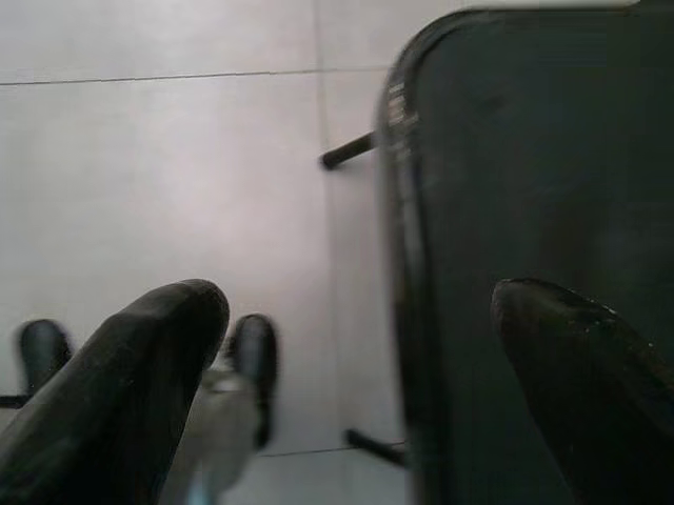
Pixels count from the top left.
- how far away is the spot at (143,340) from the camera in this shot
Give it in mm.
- That's 67 millimeters.
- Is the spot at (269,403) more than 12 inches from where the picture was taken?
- Yep.
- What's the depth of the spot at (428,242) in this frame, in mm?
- Maybe 211 millimeters.
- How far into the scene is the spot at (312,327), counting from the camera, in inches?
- It's roughly 24.7 inches from the lens.
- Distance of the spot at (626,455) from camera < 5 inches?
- Yep.
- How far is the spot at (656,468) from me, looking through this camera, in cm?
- That's 5.8 centimeters.
